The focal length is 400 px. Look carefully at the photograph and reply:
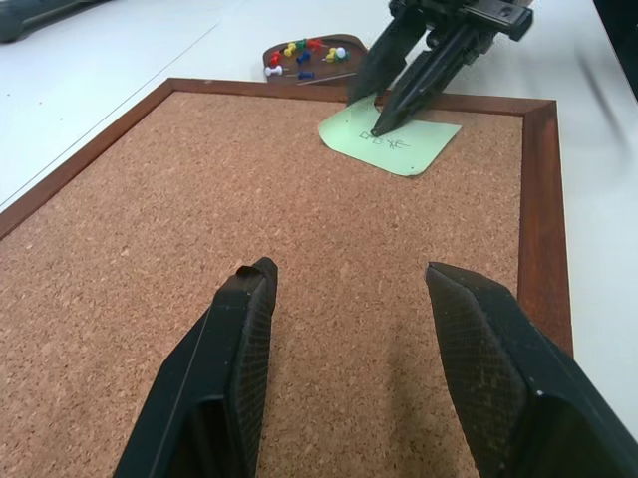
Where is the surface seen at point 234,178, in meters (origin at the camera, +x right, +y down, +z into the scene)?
(-0.048, -0.036, 0.225)

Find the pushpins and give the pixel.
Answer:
[304,56]

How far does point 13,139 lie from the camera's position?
1.026ft

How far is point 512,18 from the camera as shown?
199 millimetres

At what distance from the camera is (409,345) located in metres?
0.144

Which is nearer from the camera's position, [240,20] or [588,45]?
[588,45]

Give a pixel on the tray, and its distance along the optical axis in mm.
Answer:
[349,45], 344 mm

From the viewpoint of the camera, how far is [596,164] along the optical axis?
203 mm

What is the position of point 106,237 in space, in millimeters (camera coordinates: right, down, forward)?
(-110, -2, 202)

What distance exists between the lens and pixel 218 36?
423mm

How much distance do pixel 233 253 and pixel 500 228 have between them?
0.124m

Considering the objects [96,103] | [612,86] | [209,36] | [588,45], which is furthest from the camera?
[209,36]

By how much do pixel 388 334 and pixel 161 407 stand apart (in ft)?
0.331

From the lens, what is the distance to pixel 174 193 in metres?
0.221

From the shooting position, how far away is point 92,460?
128 millimetres

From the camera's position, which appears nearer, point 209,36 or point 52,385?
point 52,385

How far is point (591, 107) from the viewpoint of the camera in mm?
241

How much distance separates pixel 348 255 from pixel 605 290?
0.338 feet

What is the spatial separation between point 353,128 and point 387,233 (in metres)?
0.092
